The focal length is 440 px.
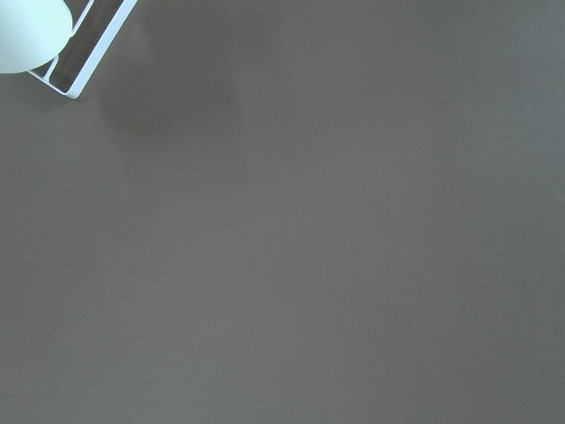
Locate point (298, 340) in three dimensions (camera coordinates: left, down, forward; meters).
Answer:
(-0.013, 0.106, 0.359)

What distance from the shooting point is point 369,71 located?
355 mm

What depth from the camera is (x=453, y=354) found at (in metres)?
0.349

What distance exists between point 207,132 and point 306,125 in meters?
0.083

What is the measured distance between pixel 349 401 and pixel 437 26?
31.0 centimetres

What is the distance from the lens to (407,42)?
35.2 cm

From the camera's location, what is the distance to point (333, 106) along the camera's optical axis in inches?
14.05

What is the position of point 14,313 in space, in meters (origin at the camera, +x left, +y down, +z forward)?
(0.234, 0.089, 0.379)

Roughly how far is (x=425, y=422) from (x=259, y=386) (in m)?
0.137

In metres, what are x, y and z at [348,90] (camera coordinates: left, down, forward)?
(-0.053, -0.098, 0.356)

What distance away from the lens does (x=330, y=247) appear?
1.171 feet

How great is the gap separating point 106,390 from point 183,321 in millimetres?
91

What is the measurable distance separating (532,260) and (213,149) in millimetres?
270

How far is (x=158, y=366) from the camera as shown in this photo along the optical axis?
0.368 m

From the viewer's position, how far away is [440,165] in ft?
1.149

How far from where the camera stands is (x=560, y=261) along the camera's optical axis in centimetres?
34.3

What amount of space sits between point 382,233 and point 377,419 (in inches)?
5.97

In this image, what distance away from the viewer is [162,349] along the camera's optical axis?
1.207 feet
